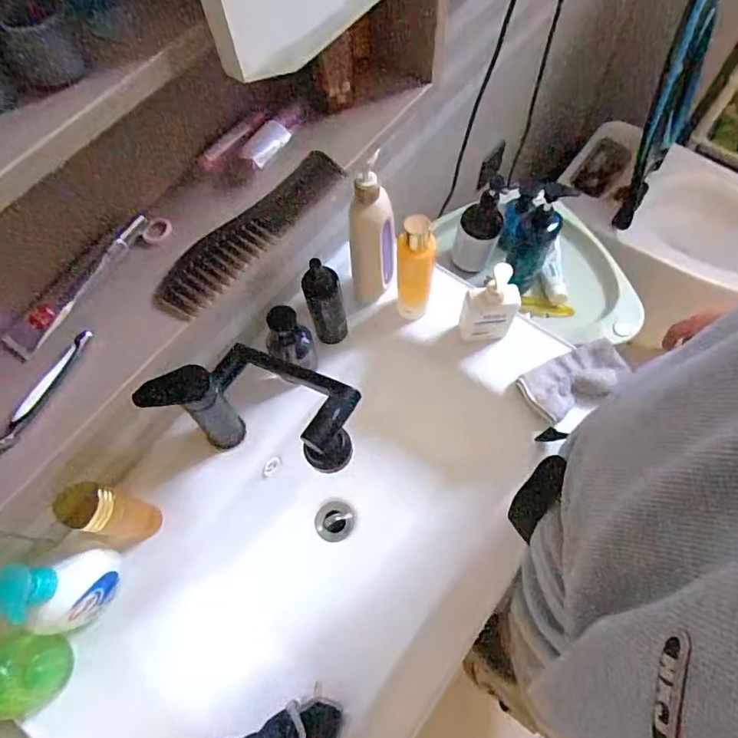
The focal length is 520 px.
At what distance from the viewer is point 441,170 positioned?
0.939 meters

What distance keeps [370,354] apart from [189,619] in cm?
43.3

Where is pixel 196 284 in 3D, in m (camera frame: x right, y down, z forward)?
(-0.139, -0.067, 0.415)

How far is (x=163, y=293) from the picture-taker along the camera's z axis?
1.342 ft

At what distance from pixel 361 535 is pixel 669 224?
112.5cm

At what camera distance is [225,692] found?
0.671 metres

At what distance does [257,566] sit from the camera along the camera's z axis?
0.745 m

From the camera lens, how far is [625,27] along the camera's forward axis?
1.278 m

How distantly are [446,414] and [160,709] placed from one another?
52.2cm

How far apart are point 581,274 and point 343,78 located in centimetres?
65.6

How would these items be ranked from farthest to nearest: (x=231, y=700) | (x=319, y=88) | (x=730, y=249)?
(x=730, y=249) > (x=231, y=700) > (x=319, y=88)

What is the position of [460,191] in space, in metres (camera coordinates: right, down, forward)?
(0.221, -0.428, 1.247)

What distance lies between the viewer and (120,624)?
645 millimetres

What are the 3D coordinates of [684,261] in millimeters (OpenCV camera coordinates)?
(774, -262, 1268)

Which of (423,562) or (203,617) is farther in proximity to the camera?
(423,562)

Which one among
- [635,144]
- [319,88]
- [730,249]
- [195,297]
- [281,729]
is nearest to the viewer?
[195,297]

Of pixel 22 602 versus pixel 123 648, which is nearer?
pixel 22 602

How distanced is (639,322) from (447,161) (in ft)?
1.443

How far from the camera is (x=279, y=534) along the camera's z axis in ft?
2.516

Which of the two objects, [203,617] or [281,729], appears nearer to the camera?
[281,729]

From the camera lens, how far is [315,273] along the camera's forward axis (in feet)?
2.091

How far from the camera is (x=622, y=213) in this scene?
1.344m

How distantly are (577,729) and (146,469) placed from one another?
581 mm
